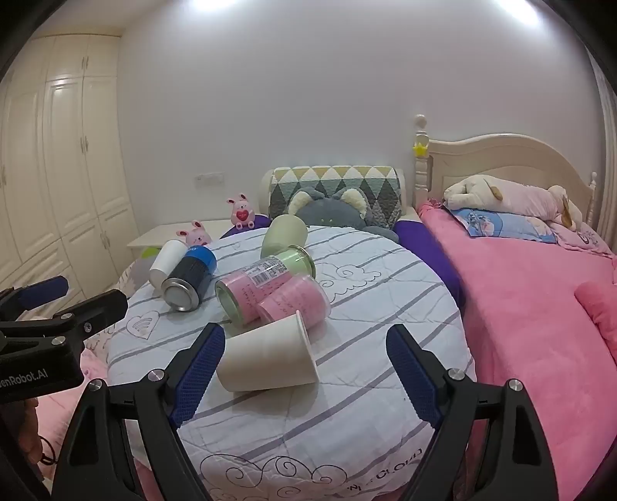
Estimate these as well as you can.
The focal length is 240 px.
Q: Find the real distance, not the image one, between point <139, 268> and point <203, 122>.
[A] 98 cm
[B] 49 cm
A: A
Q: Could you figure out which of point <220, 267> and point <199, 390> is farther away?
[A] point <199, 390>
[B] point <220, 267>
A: B
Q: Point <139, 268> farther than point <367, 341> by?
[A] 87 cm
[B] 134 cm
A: A
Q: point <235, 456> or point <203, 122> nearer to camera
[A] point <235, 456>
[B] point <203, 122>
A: A
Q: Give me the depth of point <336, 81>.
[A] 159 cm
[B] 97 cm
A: B
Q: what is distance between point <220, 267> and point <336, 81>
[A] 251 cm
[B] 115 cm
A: B
